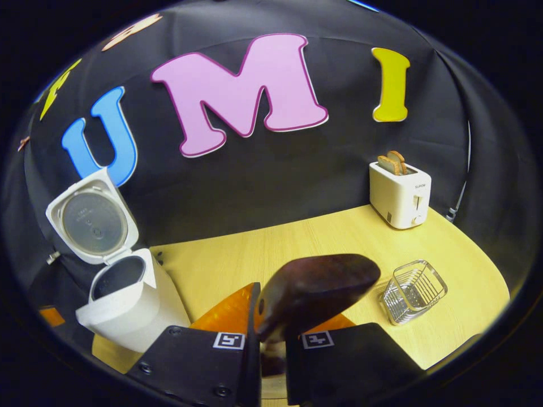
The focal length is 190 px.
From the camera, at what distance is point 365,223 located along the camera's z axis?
1.678 ft

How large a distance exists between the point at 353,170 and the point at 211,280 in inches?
21.43

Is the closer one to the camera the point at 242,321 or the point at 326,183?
the point at 242,321

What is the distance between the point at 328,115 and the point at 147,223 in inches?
25.88

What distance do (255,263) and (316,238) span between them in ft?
0.622

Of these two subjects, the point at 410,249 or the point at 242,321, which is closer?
the point at 242,321

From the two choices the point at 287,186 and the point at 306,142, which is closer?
the point at 306,142

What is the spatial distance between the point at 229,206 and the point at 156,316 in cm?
38.9

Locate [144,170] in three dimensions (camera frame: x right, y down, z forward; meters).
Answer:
(-0.331, -0.100, 0.387)

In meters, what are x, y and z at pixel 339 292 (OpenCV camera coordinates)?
(0.022, 0.032, 0.050)

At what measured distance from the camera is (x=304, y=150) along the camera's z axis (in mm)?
441

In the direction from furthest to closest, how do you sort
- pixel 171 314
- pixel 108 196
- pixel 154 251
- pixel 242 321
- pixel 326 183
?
pixel 154 251, pixel 326 183, pixel 108 196, pixel 171 314, pixel 242 321

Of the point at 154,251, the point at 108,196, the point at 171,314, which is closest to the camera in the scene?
the point at 171,314

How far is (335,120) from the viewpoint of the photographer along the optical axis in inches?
15.52

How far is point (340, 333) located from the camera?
0.200 feet

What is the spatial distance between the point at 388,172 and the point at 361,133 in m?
0.147

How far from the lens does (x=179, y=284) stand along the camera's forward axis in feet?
1.416

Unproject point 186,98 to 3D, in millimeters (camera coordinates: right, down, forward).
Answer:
(-177, -256, 297)

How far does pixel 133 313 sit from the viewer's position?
6.07 inches

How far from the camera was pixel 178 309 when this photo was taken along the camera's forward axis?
0.267m

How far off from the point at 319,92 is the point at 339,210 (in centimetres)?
42.7

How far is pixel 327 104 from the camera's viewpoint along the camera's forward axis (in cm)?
36.3

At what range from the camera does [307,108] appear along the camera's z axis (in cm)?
36.1
